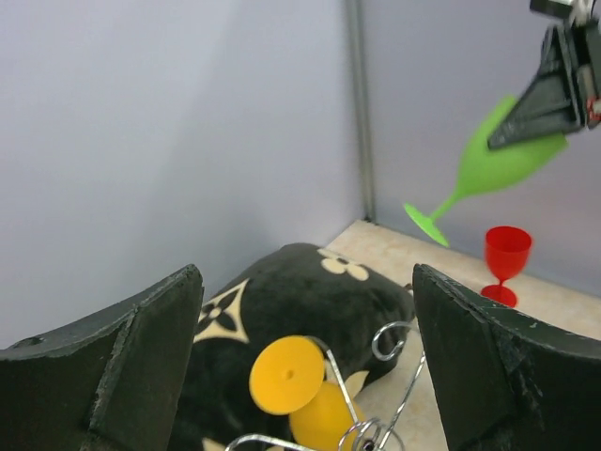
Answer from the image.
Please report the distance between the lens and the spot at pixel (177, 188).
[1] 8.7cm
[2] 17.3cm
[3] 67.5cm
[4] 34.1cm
[3]
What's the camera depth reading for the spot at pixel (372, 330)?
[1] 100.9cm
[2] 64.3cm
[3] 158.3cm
[2]
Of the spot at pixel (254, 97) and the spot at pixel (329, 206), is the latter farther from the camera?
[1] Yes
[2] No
[1]
